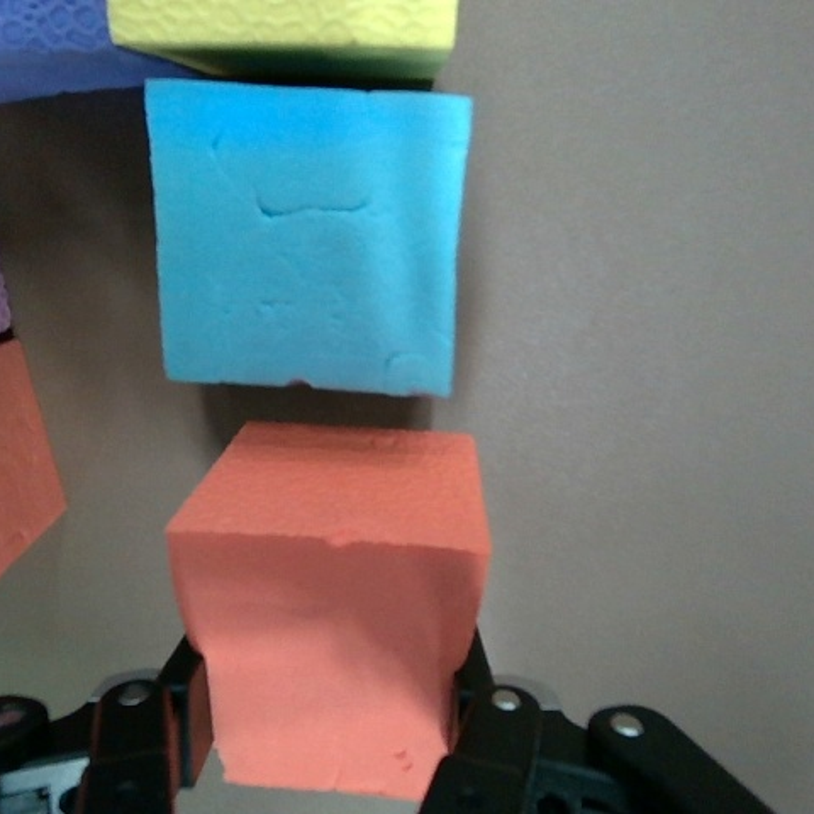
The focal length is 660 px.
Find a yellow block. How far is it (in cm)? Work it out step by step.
Position in the image: (224, 38)
Opposite edges: (114, 40), (453, 40)
Apparent span = 453 − 114 = 339 px
True span ≈ 5.8 cm
Distance from the camera = focal length × true span / apparent span = 660 × 5.8 / 339 = 11.3 cm
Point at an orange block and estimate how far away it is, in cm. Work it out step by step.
Position in the image: (329, 550)
Opposite edges: (178, 602), (476, 618)
Apparent span = √((476 − 178)² + (618 − 602)²) = 298 px
True span ≈ 5.5 cm
Distance from the camera = focal length × true span / apparent span = 660 × 5.5 / 298 = 12.2 cm
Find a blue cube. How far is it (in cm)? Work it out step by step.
Position in the image: (307, 202)
Opposite edges: (158, 231), (456, 245)
Apparent span = √((456 − 158)² + (245 − 231)²) = 298 px
True span ≈ 5.9 cm
Distance from the camera = focal length × true span / apparent span = 660 × 5.9 / 298 = 13.1 cm
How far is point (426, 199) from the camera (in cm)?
12.4
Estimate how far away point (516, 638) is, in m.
0.23
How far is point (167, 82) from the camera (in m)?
0.12
